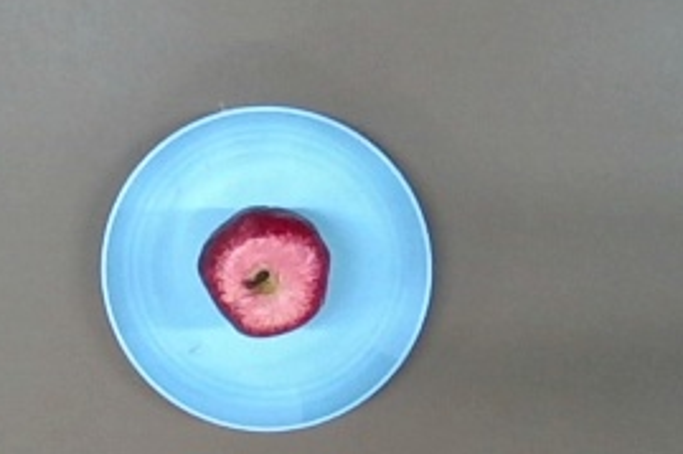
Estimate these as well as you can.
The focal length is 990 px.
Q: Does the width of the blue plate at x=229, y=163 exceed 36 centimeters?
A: no
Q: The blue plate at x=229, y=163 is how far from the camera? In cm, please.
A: 59.9 centimeters
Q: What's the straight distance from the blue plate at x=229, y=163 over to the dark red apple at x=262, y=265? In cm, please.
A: 9.4 centimeters
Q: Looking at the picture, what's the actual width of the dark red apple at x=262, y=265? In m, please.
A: 0.066 meters
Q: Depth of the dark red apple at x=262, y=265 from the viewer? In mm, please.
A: 530 millimeters
